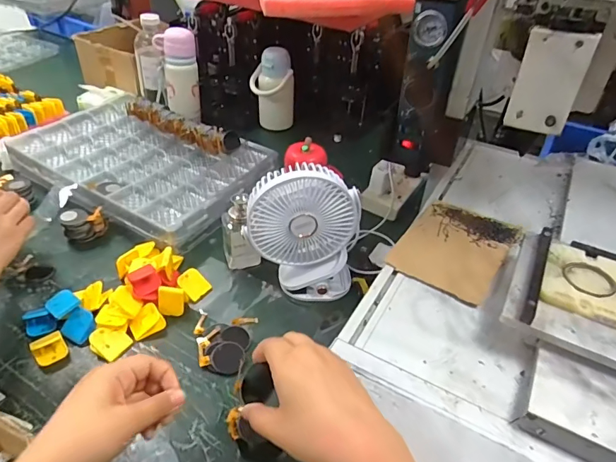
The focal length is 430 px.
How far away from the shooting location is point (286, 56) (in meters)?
0.974

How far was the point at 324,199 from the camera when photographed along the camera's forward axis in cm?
56.4

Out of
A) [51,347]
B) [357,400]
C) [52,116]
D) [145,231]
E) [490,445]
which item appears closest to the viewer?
[357,400]

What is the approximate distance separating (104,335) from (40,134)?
53.5cm

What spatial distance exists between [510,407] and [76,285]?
58.9 centimetres

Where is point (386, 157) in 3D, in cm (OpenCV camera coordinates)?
(13.0, -12.1, 71.5)

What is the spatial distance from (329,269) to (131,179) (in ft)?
1.363

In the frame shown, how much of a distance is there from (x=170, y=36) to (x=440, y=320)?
2.777ft

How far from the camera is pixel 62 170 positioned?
0.783 m

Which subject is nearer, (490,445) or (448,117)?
(490,445)

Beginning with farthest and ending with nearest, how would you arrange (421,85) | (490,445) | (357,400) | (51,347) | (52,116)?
(52,116), (421,85), (51,347), (490,445), (357,400)

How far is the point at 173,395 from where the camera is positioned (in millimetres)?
370

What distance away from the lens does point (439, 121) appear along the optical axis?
2.063 ft

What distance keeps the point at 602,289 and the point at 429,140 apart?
0.322 meters

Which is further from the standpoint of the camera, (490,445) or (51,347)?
(51,347)

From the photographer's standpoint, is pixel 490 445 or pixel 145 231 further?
pixel 145 231

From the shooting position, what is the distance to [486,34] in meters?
0.560

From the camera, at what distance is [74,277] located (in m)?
0.661

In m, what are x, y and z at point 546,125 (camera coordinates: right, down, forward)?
(0.225, -0.100, 0.410)

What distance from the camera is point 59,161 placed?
0.824 m

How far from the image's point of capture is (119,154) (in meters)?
0.856

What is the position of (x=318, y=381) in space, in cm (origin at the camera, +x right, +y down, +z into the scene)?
(0.8, 10.6, 30.5)

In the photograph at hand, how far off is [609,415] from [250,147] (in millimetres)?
721
